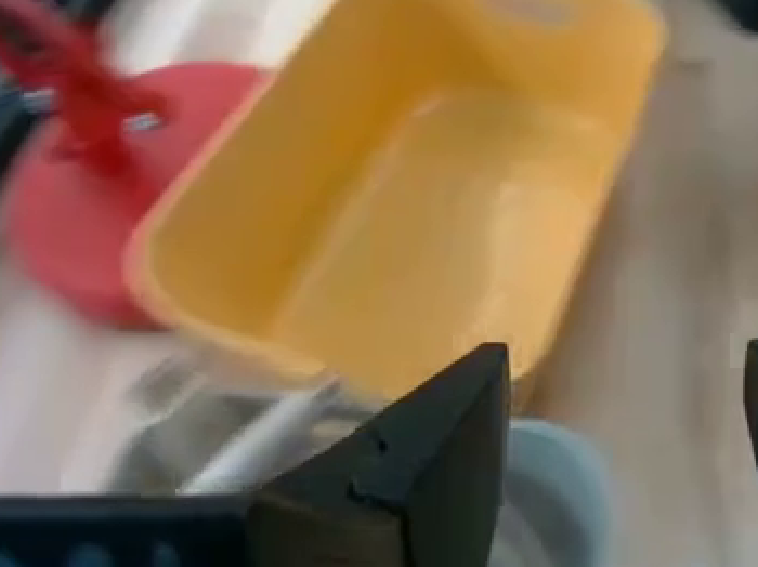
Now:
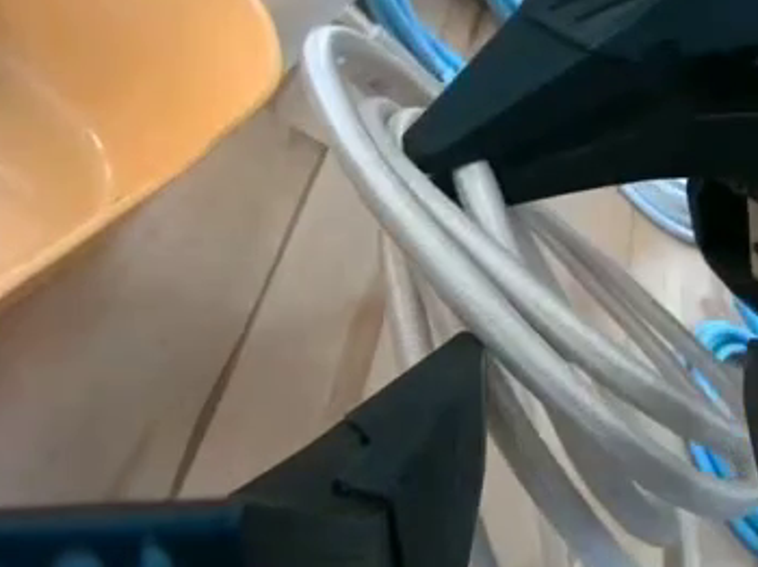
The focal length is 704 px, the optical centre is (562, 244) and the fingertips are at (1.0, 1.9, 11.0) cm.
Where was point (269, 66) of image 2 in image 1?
[659, 30]
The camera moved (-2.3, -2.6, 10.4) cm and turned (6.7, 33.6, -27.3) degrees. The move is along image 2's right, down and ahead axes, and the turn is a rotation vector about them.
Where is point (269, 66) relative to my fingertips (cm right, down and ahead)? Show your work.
In image 1: (659, 30)
Lens distortion: small
With the camera's turn undone = (659, 30) rotated by (-6.7, -33.6, 27.3) degrees = (319, 76)
Shift in x = 319 - 269 = 50 px
Pixels from centre = 319 - 562 = -243 px
Depth = (focal length * move right - pixels from centre * move ahead) / shift = (704 * (-2.3) - (-243) * 10.4) / 50 = (-1619.2 - (-2527.2)) / 50 = 908 / 50 = 18.2 cm
Right of the camera = (x - centre x) * depth / focal length = (269 - 562) * 18.2 / 704 = -7.6 cm
Down from the camera = (y - centre y) * depth / focal length = (66 - 244) * 18.2 / 704 = -4.6 cm
From the fingertips = (right, down, depth) - fingertips = (-7.6, -4.6, 18.2) - (1.0, 1.9, 11.0) = (-8.6, -6.5, 7.2) cm
If I closed now, would that point be between the fingertips? no
